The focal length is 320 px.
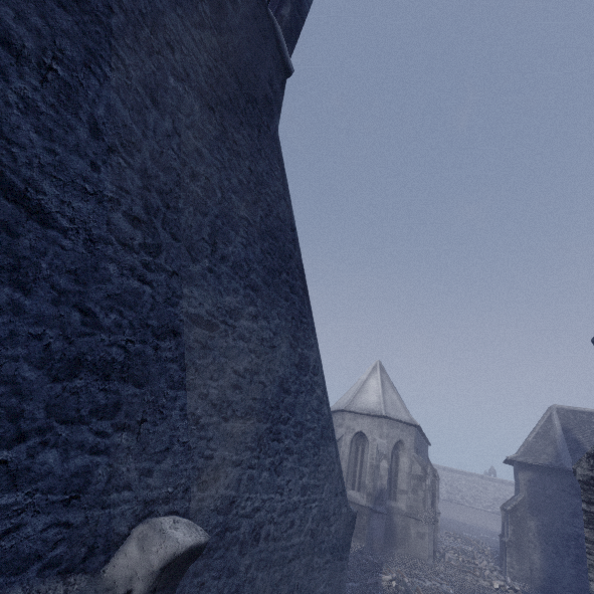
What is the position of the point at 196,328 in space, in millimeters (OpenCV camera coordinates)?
(-1043, 324, 3286)

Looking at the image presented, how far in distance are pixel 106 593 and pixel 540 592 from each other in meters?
26.5

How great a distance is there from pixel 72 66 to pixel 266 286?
2887 millimetres

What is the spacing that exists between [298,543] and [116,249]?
4.98m

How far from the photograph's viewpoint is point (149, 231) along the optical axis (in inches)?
111

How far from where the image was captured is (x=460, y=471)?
69354mm

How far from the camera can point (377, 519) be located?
18073mm

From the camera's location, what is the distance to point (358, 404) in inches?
898

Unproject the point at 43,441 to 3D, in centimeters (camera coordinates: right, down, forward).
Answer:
(-169, 97, 209)

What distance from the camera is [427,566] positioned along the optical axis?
17.3m

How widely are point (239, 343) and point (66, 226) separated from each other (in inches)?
85.6

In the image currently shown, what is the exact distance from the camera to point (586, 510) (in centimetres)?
538

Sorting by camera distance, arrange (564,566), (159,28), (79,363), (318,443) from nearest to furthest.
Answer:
(79,363) → (159,28) → (318,443) → (564,566)

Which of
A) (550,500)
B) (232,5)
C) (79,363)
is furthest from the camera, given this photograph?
(550,500)

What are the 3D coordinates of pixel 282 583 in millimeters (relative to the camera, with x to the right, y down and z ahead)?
(-207, 4039, 4517)

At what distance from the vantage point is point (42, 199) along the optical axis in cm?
206

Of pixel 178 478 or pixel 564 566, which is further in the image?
pixel 564 566

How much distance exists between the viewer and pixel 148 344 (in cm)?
280

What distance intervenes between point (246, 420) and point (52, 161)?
3204mm

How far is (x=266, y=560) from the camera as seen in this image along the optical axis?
4208mm

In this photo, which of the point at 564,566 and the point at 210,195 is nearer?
the point at 210,195

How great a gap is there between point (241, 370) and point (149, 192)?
7.23 ft

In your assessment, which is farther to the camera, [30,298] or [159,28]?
[159,28]
